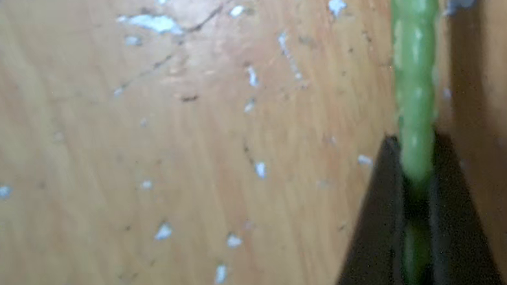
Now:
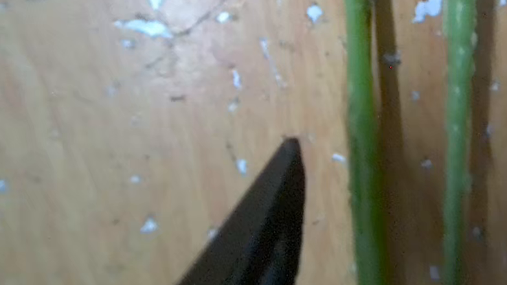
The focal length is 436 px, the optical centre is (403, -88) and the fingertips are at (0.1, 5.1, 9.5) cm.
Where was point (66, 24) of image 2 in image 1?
[65, 21]
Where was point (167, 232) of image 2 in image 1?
[182, 239]
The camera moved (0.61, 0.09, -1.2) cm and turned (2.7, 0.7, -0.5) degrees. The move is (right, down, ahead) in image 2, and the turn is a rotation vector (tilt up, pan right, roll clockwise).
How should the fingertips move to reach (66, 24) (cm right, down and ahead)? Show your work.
Same point in image 1: (65, 21)
Lens distortion: small
Corrected for the turn = (65, 21) rotated by (-2.7, -0.7, 0.5) degrees = (51, 41)
Disparity in y = 41 - 24 = 17 px
Pixels from centre = 41 - (-88) = 129 px
Depth = (focal length · move down - pixels from centre · move ahead) / disparity = (436 · 0.09 - 129 · (-1.2)) / 17 = (39.24 - (-154.8)) / 17 = 194.04 / 17 = 11.4 cm
Right of the camera ≈ -8.9 cm
Down from the camera ≈ 2.8 cm
From the fingertips = (right, down, depth) - fingertips = (-8.9, 2.8, 11.4) - (0.1, 5.1, 9.5) = (-9.0, -2.3, 1.9) cm
Would closing now pinch that exact spot? no
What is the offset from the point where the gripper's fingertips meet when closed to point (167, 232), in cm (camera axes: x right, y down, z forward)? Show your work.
Same point in image 1: (182, 239)
Lens distortion: small
Corrected for the turn = (182, 239) rotated by (-2.7, -0.7, 0.5) degrees = (164, 273)
Disparity in y = 273 - 232 = 41 px
Pixels from centre = 273 - (-88) = 361 px
Depth = (focal length · move down - pixels from centre · move ahead) / disparity = (436 · 0.09 - 361 · (-1.2)) / 41 = (39.24 - (-433.2)) / 41 = 472.44 / 41 = 11.5 cm
Right of the camera ≈ -6.3 cm
Down from the camera ≈ 7.9 cm
From the fingertips = (right, down, depth) - fingertips = (-6.3, 7.9, 11.5) - (0.1, 5.1, 9.5) = (-6.4, 2.8, 2.0) cm
Would closing now pinch that exact spot? no
